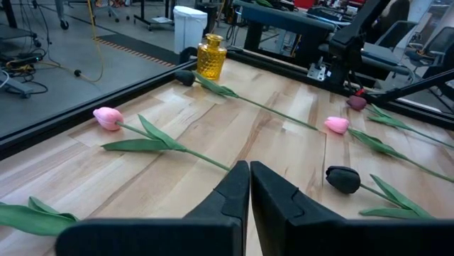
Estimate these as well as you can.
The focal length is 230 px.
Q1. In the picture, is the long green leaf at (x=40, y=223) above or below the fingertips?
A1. Below.

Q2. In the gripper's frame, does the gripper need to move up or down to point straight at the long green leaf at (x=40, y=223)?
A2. Down.

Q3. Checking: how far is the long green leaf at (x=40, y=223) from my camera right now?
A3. 20.3 centimeters.

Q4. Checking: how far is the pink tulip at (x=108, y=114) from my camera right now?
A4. 33.1 centimeters.

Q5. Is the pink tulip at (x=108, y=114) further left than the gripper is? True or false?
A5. True.

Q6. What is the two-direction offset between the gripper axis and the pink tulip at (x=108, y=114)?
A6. 18.6 centimeters to the left, then 3.7 centimeters down.

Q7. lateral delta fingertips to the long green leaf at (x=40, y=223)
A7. 17.9 centimeters to the left.

